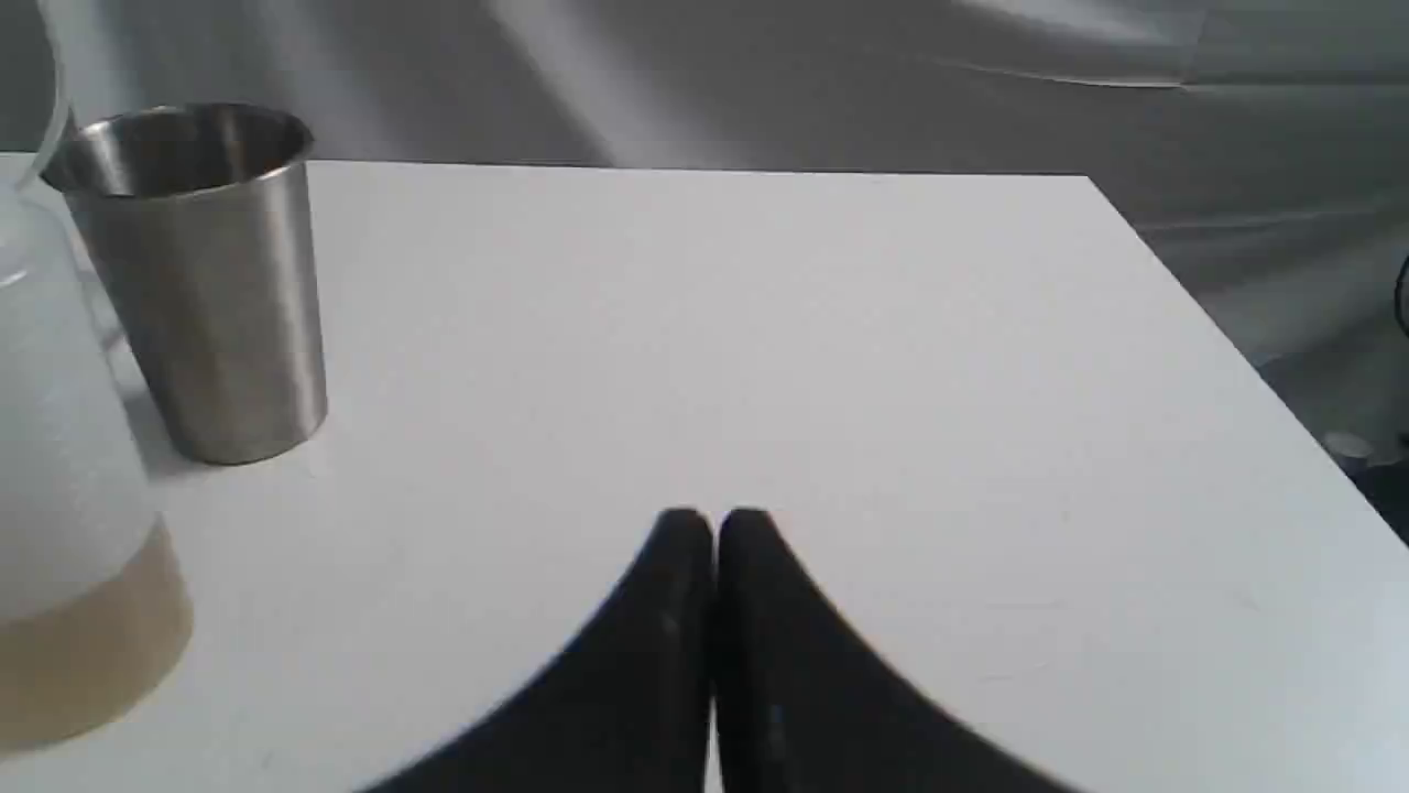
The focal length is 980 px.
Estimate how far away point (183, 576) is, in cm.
32.3
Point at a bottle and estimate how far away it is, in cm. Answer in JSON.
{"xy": [65, 497], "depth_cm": 26.6}
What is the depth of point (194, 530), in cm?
36.3
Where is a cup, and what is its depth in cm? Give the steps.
Location: (204, 281)
Edges: (174, 106), (194, 460)
Size in pixels = sqrt((194 - 174)^2 + (460 - 106)^2) = 355 px
Physical size: about 13.8 cm
Depth = focal length * physical size / size in pixels = 980 * 13.8 / 355 = 38.1 cm
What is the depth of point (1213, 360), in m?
0.543
